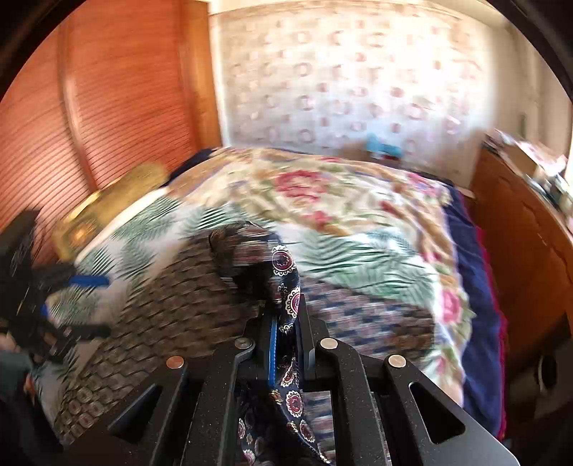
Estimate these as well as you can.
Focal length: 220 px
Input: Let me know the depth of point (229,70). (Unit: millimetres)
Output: Depth: 1648 mm.
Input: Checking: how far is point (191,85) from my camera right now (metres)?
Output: 0.987 m or so.
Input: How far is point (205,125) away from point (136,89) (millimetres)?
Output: 1343 mm or so.
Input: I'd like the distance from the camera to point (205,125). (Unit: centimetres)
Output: Somewhere near 194.2 cm.
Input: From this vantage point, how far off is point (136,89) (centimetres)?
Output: It's roughly 69.0 cm from the lens.
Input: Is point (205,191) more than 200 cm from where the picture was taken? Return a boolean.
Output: false
